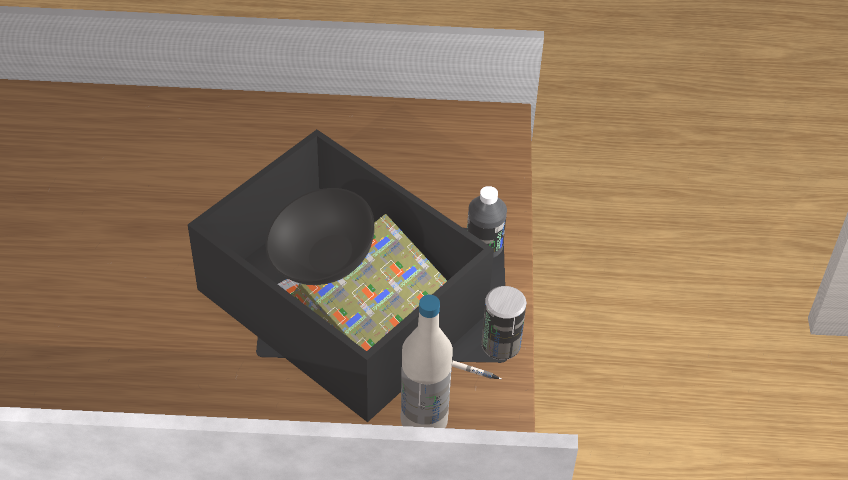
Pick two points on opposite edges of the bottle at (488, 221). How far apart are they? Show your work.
True size ≈ 6.3 cm
Edges: (468, 219), (505, 223)
Apparent size = √((505 − 468)² + (223 − 219)²) = 37 px
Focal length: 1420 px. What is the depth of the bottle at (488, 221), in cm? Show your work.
Distance = focal length × true size / apparent size = 1420 × 6.3 / 37 = 241.8 cm
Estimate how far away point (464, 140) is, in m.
2.684
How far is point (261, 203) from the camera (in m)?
2.421
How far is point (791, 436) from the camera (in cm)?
305.9
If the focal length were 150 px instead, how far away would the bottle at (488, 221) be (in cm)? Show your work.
Distance = focal length × true size / apparent size = 150 × 6.3 / 37 = 25.5 cm
